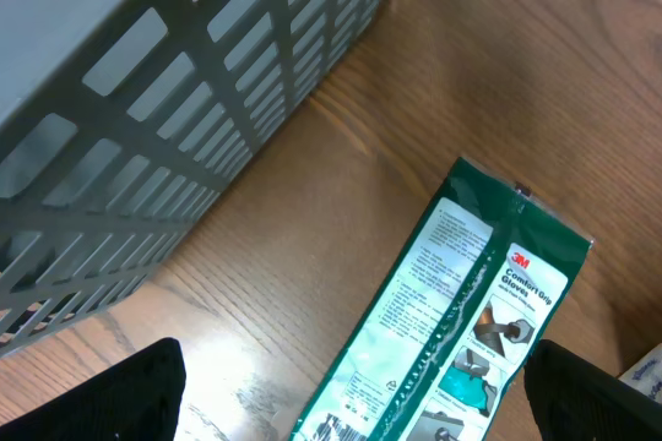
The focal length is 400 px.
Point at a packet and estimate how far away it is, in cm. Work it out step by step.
Pixel: (478, 281)
Edges: (376, 295), (511, 377)
Span in pixels = √((511 - 376)² + (377 - 295)²) = 158 px
Real span ≈ 12.8 cm
Depth = focal length · real span / span in pixels = 400 · 12.8 / 158 = 32.4 cm
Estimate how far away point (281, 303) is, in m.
0.330
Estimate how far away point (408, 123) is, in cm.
35.0
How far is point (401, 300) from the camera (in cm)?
32.5
